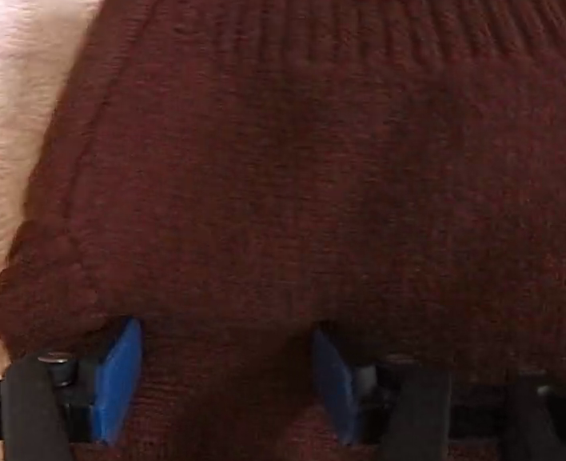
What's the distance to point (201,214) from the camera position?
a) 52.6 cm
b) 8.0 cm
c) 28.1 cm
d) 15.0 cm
d)
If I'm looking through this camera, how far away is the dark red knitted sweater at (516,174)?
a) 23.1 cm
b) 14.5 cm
b)
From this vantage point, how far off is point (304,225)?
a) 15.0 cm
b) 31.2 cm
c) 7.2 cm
a)
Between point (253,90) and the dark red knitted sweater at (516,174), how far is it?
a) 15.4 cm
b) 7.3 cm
b)
